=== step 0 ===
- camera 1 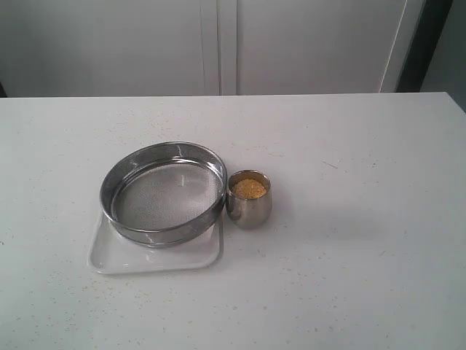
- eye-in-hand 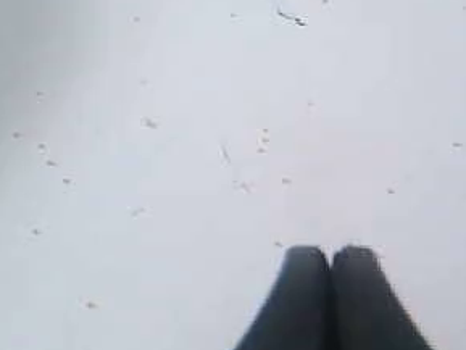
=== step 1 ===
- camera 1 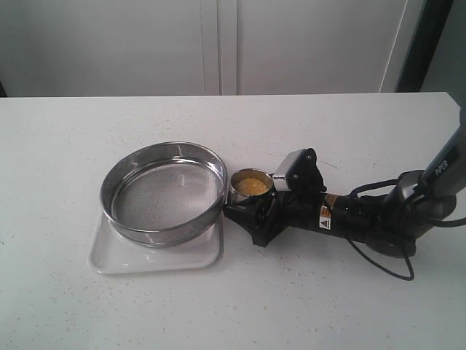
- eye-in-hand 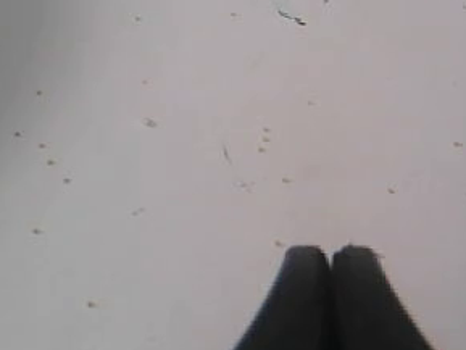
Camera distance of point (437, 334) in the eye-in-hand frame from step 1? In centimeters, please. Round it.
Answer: 23 cm
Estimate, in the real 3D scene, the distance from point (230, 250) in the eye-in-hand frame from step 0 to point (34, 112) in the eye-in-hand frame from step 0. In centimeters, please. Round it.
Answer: 10 cm
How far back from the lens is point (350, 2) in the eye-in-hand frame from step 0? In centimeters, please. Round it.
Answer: 32 cm
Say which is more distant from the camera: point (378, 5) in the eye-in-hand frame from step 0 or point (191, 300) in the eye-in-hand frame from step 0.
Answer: point (378, 5) in the eye-in-hand frame from step 0
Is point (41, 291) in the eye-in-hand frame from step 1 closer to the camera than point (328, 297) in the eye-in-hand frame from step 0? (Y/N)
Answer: N
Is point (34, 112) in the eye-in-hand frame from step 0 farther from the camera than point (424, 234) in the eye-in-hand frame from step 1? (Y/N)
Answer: Y
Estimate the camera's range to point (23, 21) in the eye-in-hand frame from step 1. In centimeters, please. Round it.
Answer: 34 cm
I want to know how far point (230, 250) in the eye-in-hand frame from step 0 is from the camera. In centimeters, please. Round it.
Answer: 26 cm
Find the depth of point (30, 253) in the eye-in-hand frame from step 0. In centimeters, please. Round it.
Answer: 27 cm
